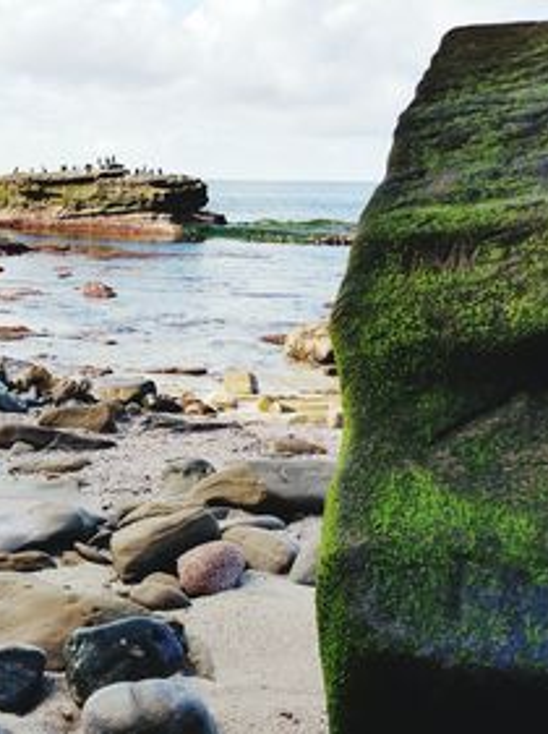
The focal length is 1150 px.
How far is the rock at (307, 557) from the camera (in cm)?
458.4
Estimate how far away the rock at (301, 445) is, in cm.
795.3
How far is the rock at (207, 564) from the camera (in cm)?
445.7
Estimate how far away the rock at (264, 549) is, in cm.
477.3
